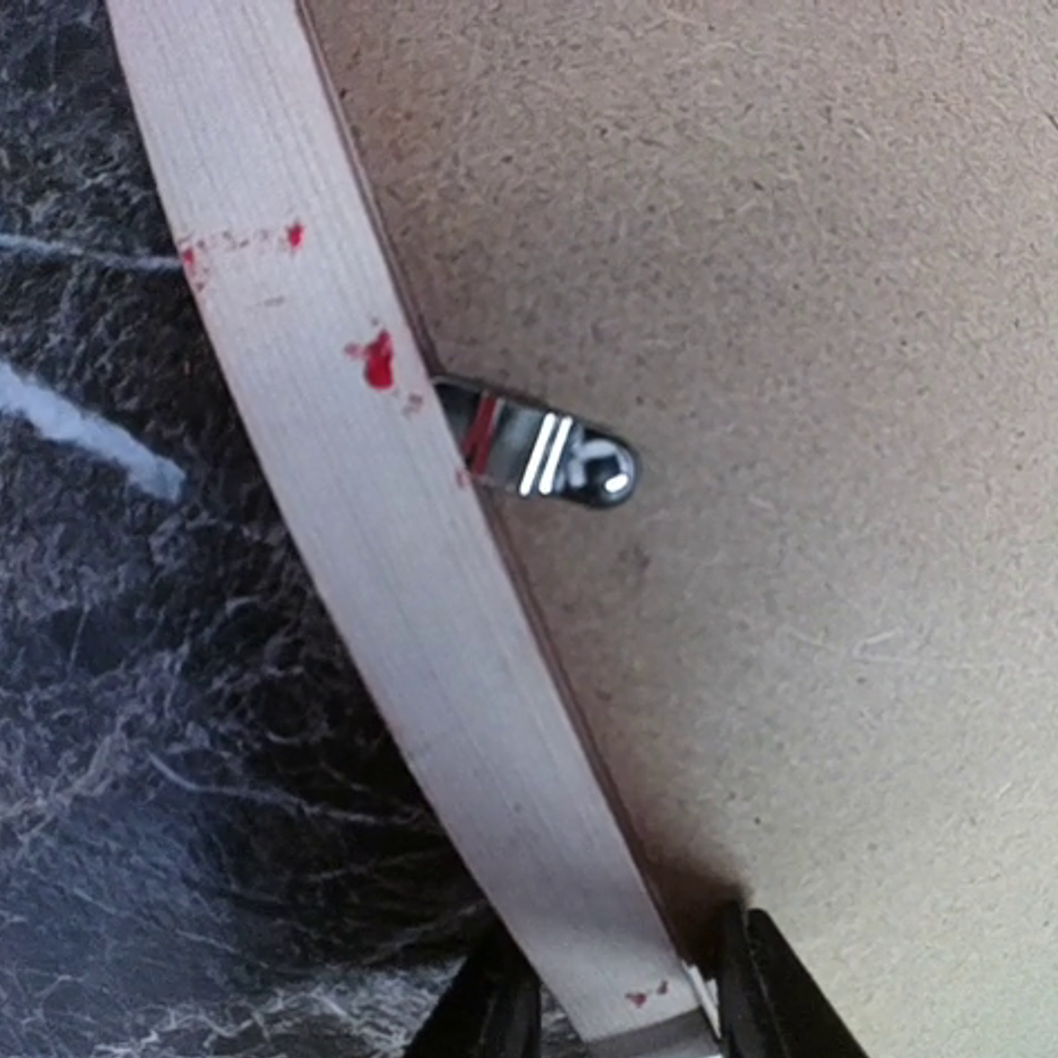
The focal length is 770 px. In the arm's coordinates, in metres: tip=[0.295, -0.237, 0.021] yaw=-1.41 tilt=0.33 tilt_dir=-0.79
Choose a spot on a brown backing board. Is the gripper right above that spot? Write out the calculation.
Brown backing board: pixel (951, 300)
Going straight down, the gripper lands at: (629, 946)
Error right in the picture ≈ 0.042 m
Error up in the picture ≈ 0.082 m
Picture right, in the arm's axes = (cos(yaw), sin(yaw)) = (cos(-1.41), sin(-1.41)) = (0.160, -0.987)
Picture up, in the arm's axes = (-sin(yaw), cos(yaw)) = (0.987, 0.160)
Move = error right × picture right + error up × picture up = 0.042 × (0.160, -0.987) + 0.082 × (0.987, 0.160) = (0.088, -0.028) m
New position = tip + move = (0.295, -0.237) + (0.088, -0.028) = (0.383, -0.265) m
Distance to move = √(0.088² + (-0.028)²) = 0.092 m
Lined up (within 0.02 m)? 0.092 ≥ 0.02, so no
